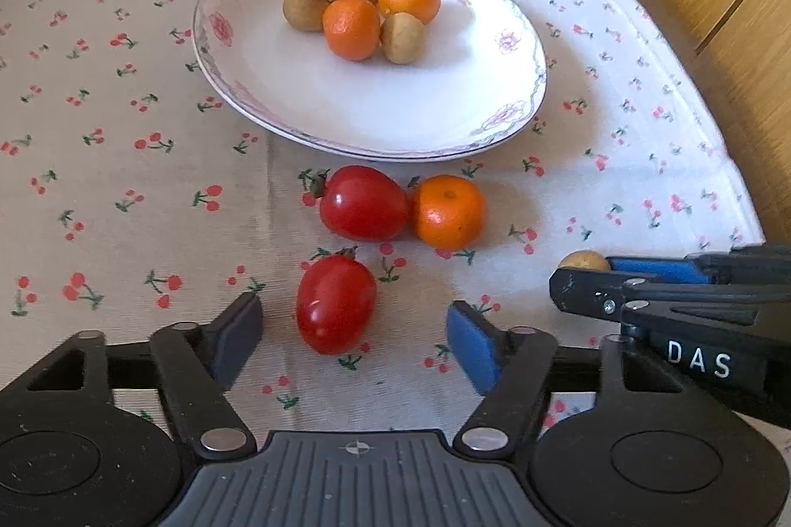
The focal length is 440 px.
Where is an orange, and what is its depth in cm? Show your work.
Position in the image: (449, 210)
Opposite edges: (448, 175), (451, 252)
Size in pixels = √((451 − 448)² + (252 − 175)²) = 77 px
Physical size ≈ 3.3 cm
Depth = focal length × physical size / size in pixels = 440 × 3.3 / 77 = 18.9 cm
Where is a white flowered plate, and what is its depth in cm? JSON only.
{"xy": [359, 103], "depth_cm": 21.8}
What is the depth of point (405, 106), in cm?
22.2
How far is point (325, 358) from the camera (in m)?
0.16
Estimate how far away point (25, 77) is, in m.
0.20
